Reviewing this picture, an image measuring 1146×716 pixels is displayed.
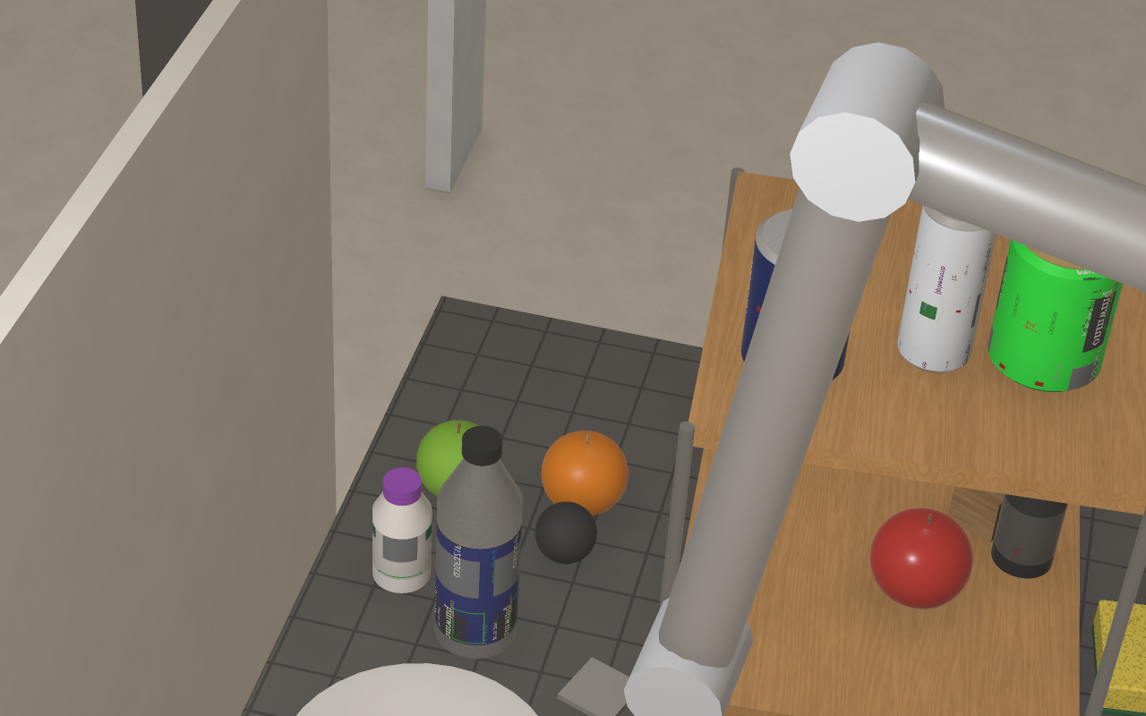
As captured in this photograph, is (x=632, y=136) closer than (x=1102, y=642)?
No

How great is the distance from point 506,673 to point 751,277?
0.400 meters

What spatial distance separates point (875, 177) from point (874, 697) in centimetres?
64.9

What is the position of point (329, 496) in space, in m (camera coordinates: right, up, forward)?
(-0.246, -0.139, 2.352)

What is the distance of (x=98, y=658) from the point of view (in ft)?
5.759

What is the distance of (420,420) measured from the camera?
2.029 m

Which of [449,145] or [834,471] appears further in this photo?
[449,145]

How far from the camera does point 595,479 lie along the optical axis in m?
1.904

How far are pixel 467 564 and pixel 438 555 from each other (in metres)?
0.033

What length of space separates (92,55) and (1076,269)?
2.475m

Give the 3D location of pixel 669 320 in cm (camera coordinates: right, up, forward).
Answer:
(13.7, 5.3, 330.8)

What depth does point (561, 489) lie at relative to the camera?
75.22 inches

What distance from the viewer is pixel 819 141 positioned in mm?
1246

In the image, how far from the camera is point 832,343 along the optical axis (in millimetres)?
1353

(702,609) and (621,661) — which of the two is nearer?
(702,609)

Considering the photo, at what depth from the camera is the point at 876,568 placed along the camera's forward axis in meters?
1.839

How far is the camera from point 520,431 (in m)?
2.024
